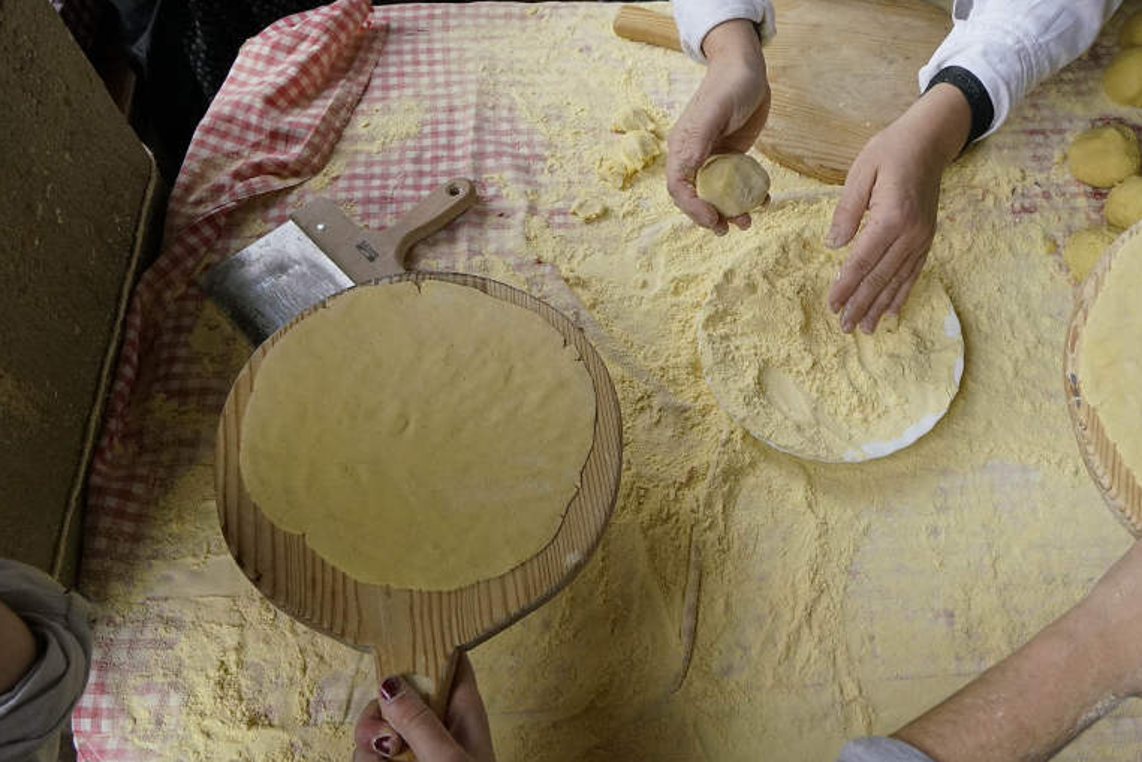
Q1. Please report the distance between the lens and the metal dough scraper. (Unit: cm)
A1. 84.3

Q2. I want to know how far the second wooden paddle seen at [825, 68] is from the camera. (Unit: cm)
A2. 97.7

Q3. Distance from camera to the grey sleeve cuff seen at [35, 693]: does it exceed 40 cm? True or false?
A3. true

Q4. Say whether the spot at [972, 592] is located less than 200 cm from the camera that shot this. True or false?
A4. true

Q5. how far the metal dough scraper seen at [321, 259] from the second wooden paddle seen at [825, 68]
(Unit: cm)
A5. 45.0

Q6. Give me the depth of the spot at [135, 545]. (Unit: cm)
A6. 78.8

